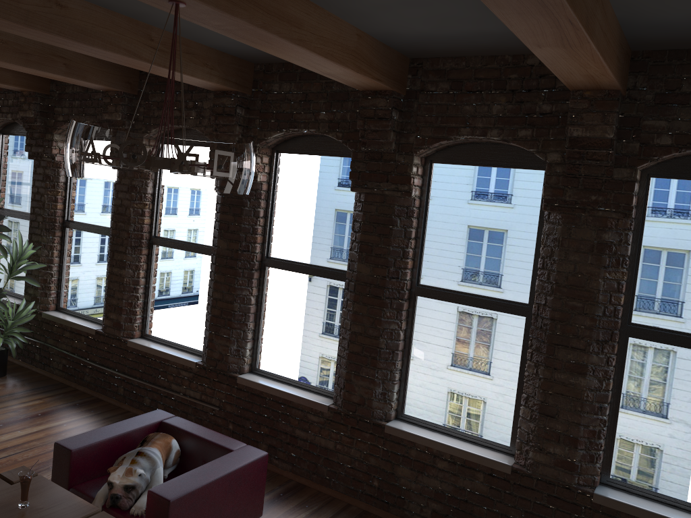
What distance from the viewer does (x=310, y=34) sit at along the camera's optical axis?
10.8 ft

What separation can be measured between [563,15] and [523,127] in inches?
65.9

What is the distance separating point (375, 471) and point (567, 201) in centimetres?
243

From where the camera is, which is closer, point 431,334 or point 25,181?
point 431,334

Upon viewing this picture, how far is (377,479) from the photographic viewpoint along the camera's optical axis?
14.8 ft

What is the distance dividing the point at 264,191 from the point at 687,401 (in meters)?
3.50

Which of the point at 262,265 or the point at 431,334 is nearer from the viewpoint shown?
the point at 431,334

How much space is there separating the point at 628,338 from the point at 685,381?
0.39 metres

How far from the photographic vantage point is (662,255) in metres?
3.69

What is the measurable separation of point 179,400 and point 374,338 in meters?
2.23

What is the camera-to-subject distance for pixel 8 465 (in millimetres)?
4648

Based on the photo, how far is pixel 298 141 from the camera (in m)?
5.09

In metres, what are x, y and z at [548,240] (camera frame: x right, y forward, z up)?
(1.32, 3.90, -0.06)

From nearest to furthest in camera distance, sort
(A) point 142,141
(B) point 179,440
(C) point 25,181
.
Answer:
(A) point 142,141
(B) point 179,440
(C) point 25,181

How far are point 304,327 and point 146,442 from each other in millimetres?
1590

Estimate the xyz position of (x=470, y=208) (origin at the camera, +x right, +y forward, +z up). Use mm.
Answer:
(903, 4334, 169)

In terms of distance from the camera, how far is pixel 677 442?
3619 mm

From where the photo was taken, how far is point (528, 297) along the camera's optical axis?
411 centimetres

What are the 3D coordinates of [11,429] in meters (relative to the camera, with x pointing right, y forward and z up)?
(-2.94, 5.26, -1.75)

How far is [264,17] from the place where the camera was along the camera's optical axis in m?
2.96

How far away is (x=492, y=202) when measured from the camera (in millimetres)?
4248

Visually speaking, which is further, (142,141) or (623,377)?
(623,377)

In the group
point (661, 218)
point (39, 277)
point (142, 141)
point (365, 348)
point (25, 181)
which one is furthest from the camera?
point (25, 181)
